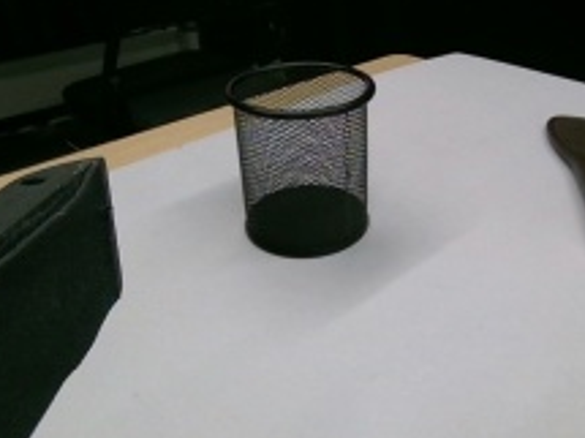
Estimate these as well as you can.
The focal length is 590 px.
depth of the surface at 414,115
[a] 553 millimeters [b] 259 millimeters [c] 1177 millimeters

a

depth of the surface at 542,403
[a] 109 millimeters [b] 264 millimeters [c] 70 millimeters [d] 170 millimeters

b

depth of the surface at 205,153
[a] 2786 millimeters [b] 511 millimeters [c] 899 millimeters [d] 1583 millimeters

b

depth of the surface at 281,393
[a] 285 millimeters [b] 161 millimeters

a

